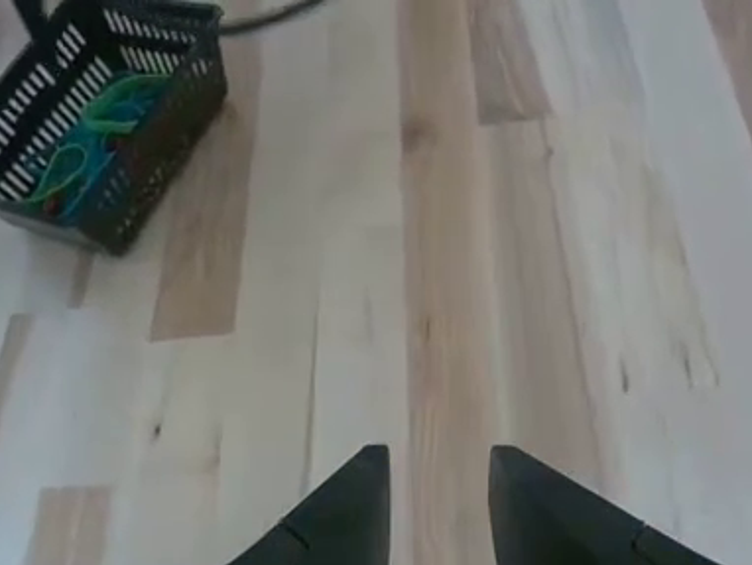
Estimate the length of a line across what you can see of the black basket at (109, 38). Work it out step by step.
Physical size ≈ 11.4 cm
Edges: (16, 59), (180, 167)
Size in pixels = √((180 - 16)² + (167 - 59)²) = 196 px
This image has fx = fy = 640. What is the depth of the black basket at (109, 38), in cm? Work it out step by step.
Depth = focal length × physical size / size in pixels = 640 × 11.4 / 196 = 37.2 cm
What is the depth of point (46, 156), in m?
0.384
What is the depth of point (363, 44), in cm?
39.7
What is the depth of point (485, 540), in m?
0.255
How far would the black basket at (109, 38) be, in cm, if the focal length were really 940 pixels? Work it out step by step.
Depth = focal length × physical size / size in pixels = 940 × 11.4 / 196 = 54.7 cm
